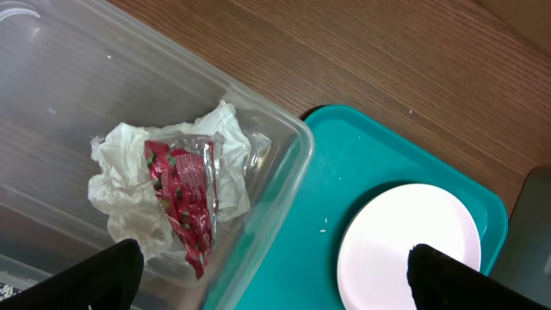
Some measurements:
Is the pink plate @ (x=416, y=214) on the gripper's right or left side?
right

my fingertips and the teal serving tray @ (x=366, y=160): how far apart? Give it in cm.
25.8

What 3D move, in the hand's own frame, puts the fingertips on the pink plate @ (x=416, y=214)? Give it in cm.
right by 17.0, then down by 14.1, then forward by 20.2

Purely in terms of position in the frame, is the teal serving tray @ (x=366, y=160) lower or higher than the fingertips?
higher

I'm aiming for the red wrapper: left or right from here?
left

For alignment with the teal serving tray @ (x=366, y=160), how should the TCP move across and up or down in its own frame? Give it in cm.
right by 10.6, then down by 7.7

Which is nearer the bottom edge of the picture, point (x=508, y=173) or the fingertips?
the fingertips

